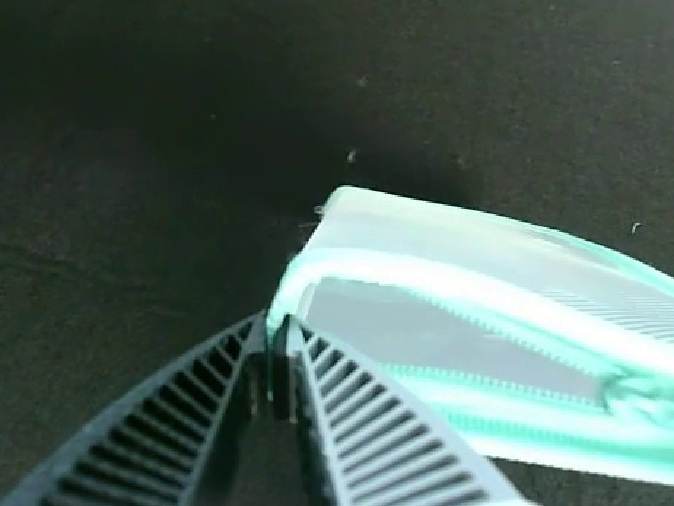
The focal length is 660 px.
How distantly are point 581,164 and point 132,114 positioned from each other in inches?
9.57

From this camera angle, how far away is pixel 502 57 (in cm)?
37.7

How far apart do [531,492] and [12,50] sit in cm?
33.5

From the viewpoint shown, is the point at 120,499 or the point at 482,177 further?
the point at 482,177

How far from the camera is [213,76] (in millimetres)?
338

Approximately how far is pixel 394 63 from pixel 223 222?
0.435 ft

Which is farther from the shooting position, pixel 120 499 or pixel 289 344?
pixel 289 344

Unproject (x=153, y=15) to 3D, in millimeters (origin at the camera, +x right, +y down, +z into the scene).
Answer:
(-96, -124, 341)

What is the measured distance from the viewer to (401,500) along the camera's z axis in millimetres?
86

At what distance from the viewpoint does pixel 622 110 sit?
38.1cm

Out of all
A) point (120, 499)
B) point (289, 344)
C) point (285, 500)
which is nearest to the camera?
point (120, 499)

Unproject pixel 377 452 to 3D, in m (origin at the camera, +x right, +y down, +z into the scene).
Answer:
(0.006, 0.028, 0.095)

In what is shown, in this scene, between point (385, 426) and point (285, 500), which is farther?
point (285, 500)

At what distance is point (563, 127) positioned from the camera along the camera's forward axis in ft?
1.221

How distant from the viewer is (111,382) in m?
0.297

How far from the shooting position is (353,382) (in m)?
0.111

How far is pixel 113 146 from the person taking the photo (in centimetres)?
32.2

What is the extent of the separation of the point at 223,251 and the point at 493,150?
0.517 feet

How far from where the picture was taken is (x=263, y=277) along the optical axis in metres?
0.320

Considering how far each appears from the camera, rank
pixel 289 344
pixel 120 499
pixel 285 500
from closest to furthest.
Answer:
pixel 120 499 → pixel 289 344 → pixel 285 500

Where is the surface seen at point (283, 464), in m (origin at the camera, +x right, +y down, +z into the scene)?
(-0.025, 0.098, 0.310)

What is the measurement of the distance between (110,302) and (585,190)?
0.256 metres

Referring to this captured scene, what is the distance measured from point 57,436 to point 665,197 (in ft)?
1.104
